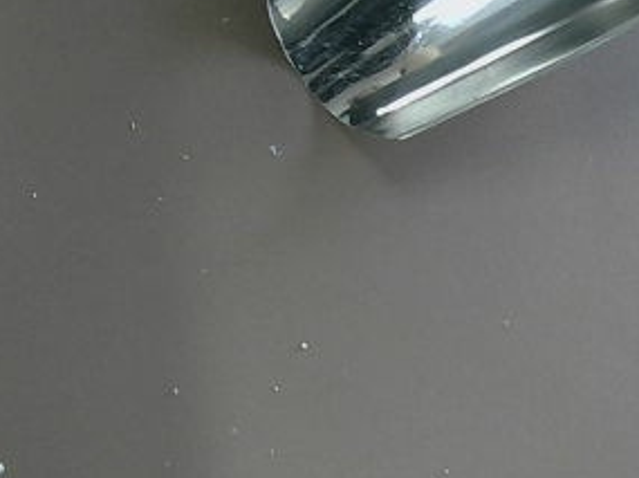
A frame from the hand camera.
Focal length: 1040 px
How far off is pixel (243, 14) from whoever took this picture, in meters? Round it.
0.33 meters
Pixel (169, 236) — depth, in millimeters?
337 millimeters
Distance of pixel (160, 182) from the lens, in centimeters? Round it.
34 centimeters
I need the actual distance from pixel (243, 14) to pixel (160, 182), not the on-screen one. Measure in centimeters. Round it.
6 centimeters
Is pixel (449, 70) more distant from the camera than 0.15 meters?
yes
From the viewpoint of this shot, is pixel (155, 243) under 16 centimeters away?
no
